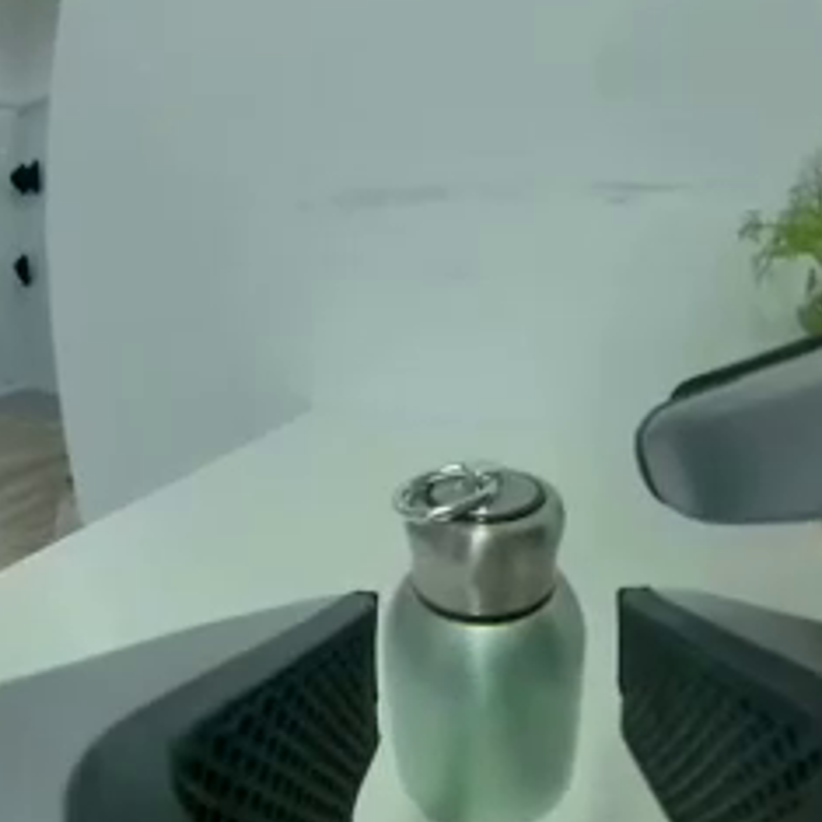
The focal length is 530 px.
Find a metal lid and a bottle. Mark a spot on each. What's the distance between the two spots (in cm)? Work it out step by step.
Metal lid: at (473, 529), depth ≈ 14.4 cm
Bottle: at (484, 683), depth ≈ 14.7 cm
Difference in the image plane ≈ 5.4 cm
Depth difference = 14.7 - 14.4 = 0.3 cm
Straight-line distance = √(difference in the image plane² + depth difference²) = √(5.4² + 0.3²) = 5.4 cm
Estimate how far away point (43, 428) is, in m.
2.87
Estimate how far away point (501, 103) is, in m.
0.59
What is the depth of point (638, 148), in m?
0.56
